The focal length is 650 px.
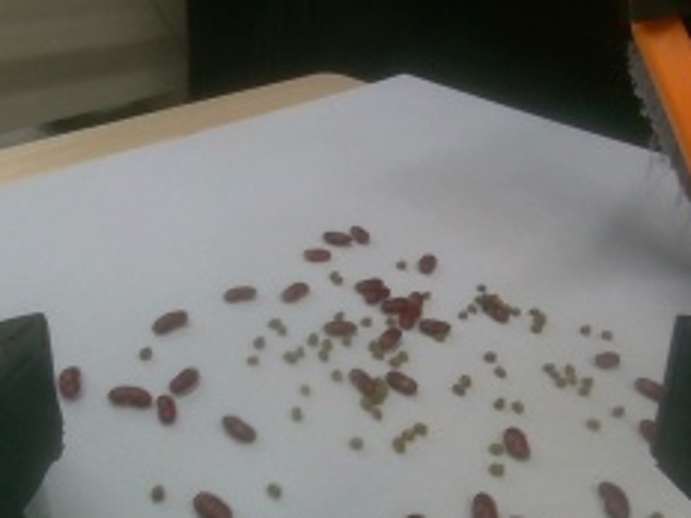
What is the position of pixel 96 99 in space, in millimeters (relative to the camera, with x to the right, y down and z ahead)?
(-631, -404, 1605)

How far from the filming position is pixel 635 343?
0.325 metres

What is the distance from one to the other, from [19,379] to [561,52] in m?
0.837

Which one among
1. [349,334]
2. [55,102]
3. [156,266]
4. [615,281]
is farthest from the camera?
[55,102]

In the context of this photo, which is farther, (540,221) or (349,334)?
(540,221)

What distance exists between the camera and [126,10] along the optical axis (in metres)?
1.572

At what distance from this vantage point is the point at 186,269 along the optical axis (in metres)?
0.334

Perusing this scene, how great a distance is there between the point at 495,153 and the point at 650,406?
0.274 m

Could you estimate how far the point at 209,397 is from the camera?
258 millimetres

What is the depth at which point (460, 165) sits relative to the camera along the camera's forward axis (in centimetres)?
49.3

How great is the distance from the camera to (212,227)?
376mm

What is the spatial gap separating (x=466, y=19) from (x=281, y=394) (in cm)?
80.6

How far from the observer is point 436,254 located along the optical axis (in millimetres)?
377

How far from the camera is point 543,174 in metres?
0.494

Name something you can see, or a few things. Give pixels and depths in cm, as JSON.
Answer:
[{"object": "brush", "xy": [683, 93], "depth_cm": 33.6}, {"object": "beans", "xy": [373, 388], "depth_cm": 26.9}]

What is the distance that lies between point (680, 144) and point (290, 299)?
0.212 m

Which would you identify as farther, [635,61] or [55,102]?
[55,102]

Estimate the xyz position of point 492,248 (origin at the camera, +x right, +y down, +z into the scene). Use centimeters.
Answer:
(8.6, -0.6, 38.9)
